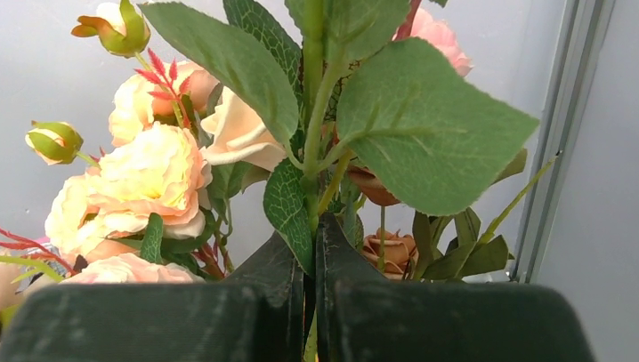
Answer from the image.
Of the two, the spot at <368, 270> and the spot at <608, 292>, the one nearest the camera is the spot at <368, 270>.
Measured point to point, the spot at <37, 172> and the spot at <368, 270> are 21.7 inches apart.
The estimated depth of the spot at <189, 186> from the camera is 7.7 inches.
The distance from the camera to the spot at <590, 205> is 18.3 inches.
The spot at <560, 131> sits 18.6 inches from the camera.
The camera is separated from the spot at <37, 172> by 19.3 inches.
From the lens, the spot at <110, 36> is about 8.1 inches away.
